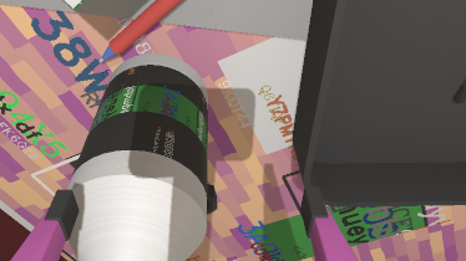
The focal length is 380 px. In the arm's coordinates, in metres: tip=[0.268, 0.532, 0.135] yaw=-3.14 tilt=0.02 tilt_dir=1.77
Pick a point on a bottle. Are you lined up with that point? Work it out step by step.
Bottle: at (138, 194)
Going straight down, the gripper lands at: (197, 51)
Gap right in the picture ≈ -0.021 m
Gap up in the picture ≈ -0.007 m
Picture right, in the arm's axes = (cos(yaw), sin(yaw)) = (cos(-3.14), sin(-3.14)) = (-1.000, -0.002)
Picture up, in the arm's axes = (-sin(yaw), cos(yaw)) = (0.002, -1.000)
Move = gap right × picture right + gap up × picture up = -0.021 × (-1.000, -0.002) + (-0.007) × (0.002, -1.000) = (0.021, 0.007) m
New position = tip + move = (0.268, 0.532) + (0.021, 0.007) = (0.289, 0.539) m
Length of the move = √(0.021² + 0.007²) = 0.022 m
Lined up (within 0.02 m)? 0.022 ≥ 0.02, so no
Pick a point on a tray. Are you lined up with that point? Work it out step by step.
Tray: at (444, 15)
Going straight down, the gripper lands at: (197, 51)
Gap right in the picture ≈ 0.143 m
Gap up in the picture ≈ 0.024 m
Picture right, in the arm's axes = (cos(yaw), sin(yaw)) = (cos(-3.14), sin(-3.14)) = (-1.000, -0.002)
Picture up, in the arm's axes = (-sin(yaw), cos(yaw)) = (0.002, -1.000)
Move = gap right × picture right + gap up × picture up = 0.143 × (-1.000, -0.002) + 0.024 × (0.002, -1.000) = (-0.143, -0.024) m
New position = tip + move = (0.268, 0.532) + (-0.143, -0.024) = (0.125, 0.508) m
Length of the move = √((-0.143)² + (-0.024)²) = 0.145 m
Lined up (within 0.02 m)? 0.145 ≥ 0.02, so no
